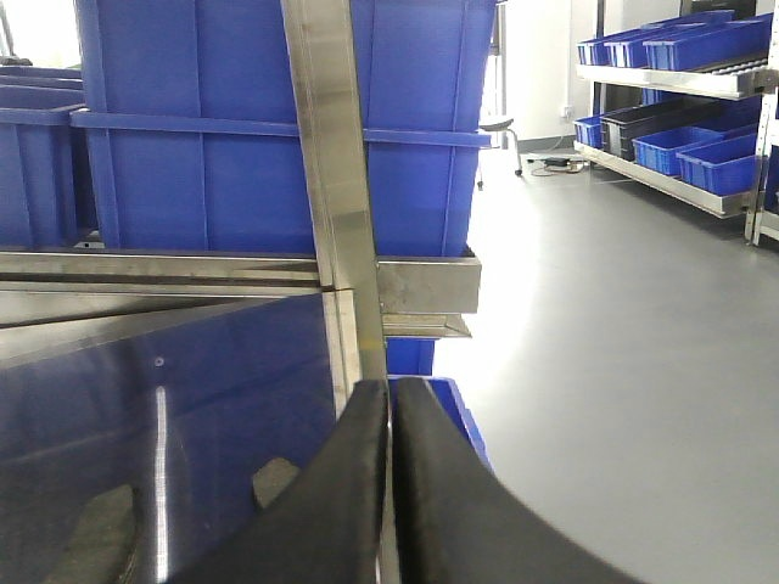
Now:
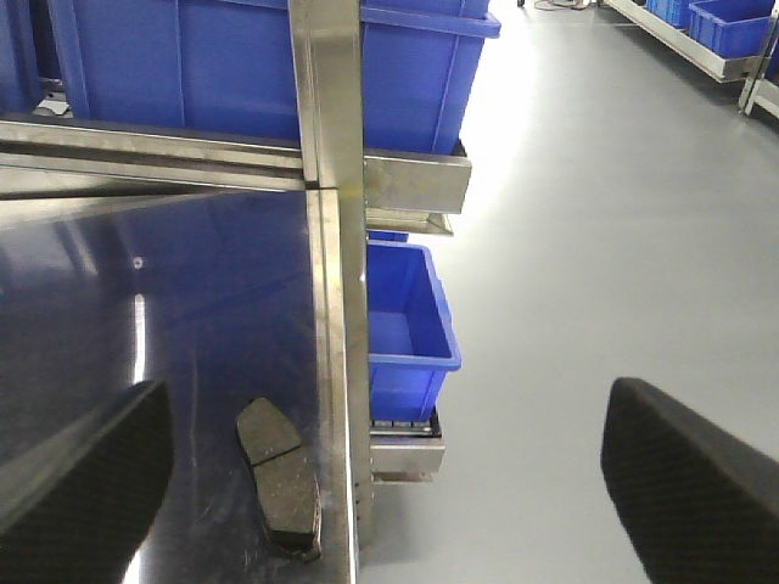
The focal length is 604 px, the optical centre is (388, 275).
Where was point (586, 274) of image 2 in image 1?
[623, 406]
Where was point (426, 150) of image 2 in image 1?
[436, 253]
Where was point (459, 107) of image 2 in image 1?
[463, 213]
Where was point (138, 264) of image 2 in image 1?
[159, 362]
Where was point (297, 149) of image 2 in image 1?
[313, 259]
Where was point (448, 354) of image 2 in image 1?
hidden
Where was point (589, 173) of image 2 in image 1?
[609, 310]
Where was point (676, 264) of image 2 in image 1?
[715, 390]
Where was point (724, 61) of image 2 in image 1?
[721, 198]
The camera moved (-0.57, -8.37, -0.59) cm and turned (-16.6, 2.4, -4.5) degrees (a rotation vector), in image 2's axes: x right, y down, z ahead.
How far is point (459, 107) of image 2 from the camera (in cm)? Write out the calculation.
Match in image 1: (463, 213)
Lens distortion: small
With the camera's turn undone = (463, 213) rotated by (16.6, -2.4, 4.5) degrees = (454, 32)
Disparity in y = 32 - 107 = -75 px
Pixels from centre = 32 - 275 = -243 px
Depth = (focal length * move down - pixels from centre * move ahead) / disparity = (604 * (-8.37) - (-243) * (-0.59)) / (-75) = (-5055.48 - 143.37) / (-75) = -5198.85 / (-75) = 69.3 cm
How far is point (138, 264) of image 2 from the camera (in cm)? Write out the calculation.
Match in image 1: (159, 362)
Lens distortion: small
With the camera's turn undone = (159, 362) rotated by (16.6, -2.4, 4.5) degrees = (129, 166)
Disparity in y = 166 - 264 = -98 px
Pixels from centre = 166 - 275 = -109 px
Depth = (focal length * move down - pixels from centre * move ahead) / disparity = (604 * (-8.37) - (-109) * (-0.59)) / (-98) = (-5055.48 - 64.31) / (-98) = -5119.79 / (-98) = 52.2 cm
